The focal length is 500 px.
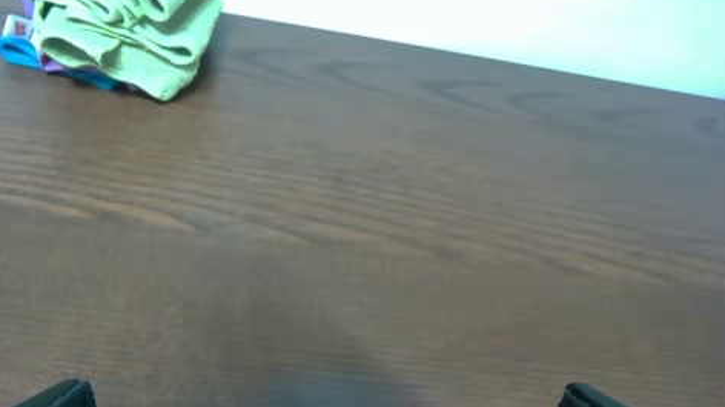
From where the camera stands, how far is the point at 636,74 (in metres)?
0.69

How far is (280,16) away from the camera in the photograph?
0.59 meters

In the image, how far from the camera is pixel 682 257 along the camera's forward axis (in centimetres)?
40.6

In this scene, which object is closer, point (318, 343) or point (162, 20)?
point (318, 343)

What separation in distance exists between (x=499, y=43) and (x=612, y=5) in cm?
13.2

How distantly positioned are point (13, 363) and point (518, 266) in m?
0.30

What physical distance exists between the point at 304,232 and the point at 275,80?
20.2 cm

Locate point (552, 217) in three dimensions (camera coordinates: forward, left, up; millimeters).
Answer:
(406, -148, -11)

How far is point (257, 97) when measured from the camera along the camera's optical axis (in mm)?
440

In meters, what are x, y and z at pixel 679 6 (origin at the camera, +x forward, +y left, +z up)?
(0.636, -0.376, 0.233)

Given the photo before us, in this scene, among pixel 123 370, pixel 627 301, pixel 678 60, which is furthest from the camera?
pixel 678 60

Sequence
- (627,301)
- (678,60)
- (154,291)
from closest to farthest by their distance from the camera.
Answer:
(154,291), (627,301), (678,60)

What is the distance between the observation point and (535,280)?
345mm

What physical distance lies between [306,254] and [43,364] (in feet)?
0.51

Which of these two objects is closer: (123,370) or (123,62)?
(123,370)

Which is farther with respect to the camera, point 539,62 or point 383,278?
point 539,62

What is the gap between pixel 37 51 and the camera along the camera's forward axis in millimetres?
378

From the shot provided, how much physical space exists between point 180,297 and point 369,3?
44.6 cm

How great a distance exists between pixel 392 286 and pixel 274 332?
0.269 ft

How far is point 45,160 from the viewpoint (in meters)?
0.32

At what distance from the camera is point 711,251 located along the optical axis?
0.42 meters

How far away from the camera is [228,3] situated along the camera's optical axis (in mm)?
575

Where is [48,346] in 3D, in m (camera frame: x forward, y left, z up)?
(0.225, 0.152, -0.069)
